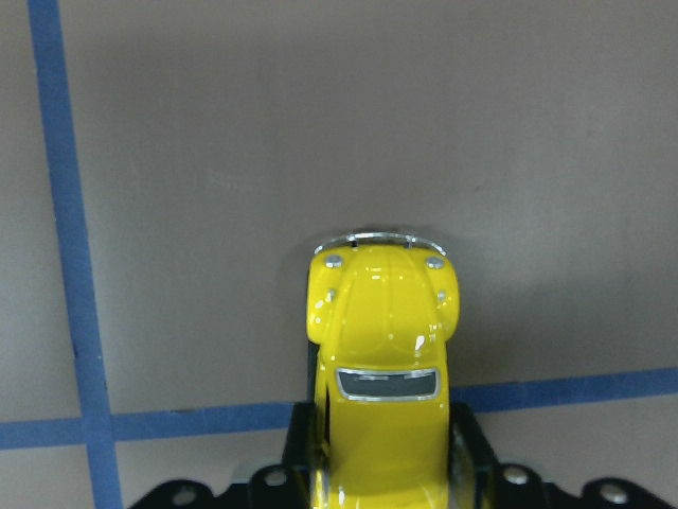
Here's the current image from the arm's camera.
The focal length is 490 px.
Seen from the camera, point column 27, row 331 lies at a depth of 168 millimeters.
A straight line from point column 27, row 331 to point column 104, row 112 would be 79 millimeters long.
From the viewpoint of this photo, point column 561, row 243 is 172 millimeters away.
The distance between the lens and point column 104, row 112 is 162 millimeters.
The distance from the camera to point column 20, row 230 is 165 millimeters.
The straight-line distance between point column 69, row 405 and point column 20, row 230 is 63 millimeters.
